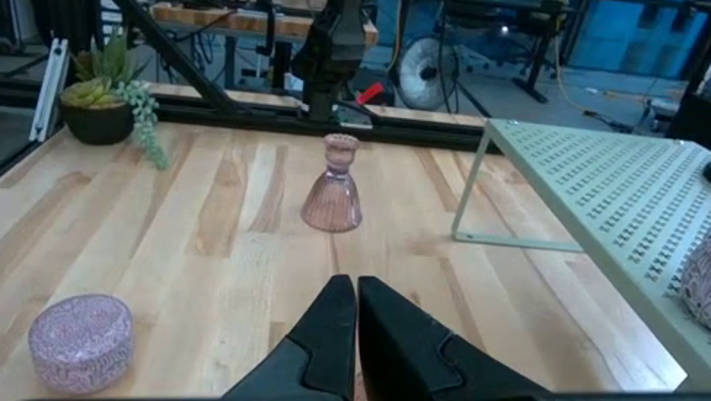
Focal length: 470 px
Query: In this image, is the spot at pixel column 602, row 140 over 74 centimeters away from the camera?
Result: No.
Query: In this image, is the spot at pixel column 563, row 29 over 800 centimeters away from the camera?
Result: No.
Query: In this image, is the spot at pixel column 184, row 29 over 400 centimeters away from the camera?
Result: No.
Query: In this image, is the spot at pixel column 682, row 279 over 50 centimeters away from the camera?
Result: No.
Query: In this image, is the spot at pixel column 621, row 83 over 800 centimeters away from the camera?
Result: No.
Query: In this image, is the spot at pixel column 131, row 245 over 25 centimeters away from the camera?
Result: Yes.
